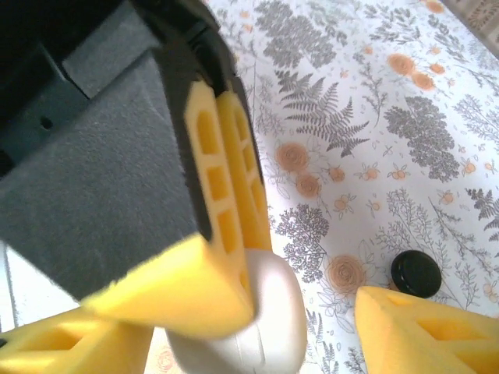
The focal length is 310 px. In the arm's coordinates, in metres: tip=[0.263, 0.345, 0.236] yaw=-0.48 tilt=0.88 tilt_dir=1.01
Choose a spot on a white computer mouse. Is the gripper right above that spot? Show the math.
White computer mouse: pixel (270, 346)
Spot straight below the gripper: (255, 302)
Error right in the picture ≈ 0.003 m
Error up in the picture ≈ -0.012 m
Picture right, in the arm's axes = (cos(yaw), sin(yaw)) = (cos(-0.48), sin(-0.48)) = (0.887, -0.462)
Picture up, in the arm's axes = (-sin(yaw), cos(yaw)) = (0.462, 0.887)
Move = error right × picture right + error up × picture up = 0.003 × (0.887, -0.462) + (-0.012) × (0.462, 0.887) = (-0.003, -0.012) m
New position = tip + move = (0.263, 0.345) + (-0.003, -0.012) = (0.260, 0.333) m
Distance to move = √((-0.003)² + (-0.012)²) = 0.012 m
Lined up (within 0.02 m)? 0.012 < 0.02, so yes
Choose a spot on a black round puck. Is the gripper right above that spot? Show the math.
Black round puck: pixel (416, 276)
Spot straight below the gripper: (255, 302)
Error right in the picture ≈ 0.184 m
Error up in the picture ≈ 0.037 m
Picture right, in the arm's axes = (cos(yaw), sin(yaw)) = (cos(-0.48), sin(-0.48)) = (0.887, -0.462)
Picture up, in the arm's axes = (-sin(yaw), cos(yaw)) = (0.462, 0.887)
Move = error right × picture right + error up × picture up = 0.184 × (0.887, -0.462) + 0.037 × (0.462, 0.887) = (0.180, -0.052) m
New position = tip + move = (0.263, 0.345) + (0.180, -0.052) = (0.443, 0.293) m
Distance to move = √(0.180² + (-0.052)²) = 0.187 m
Lined up (within 0.02 m)? 0.187 ≥ 0.02, so no
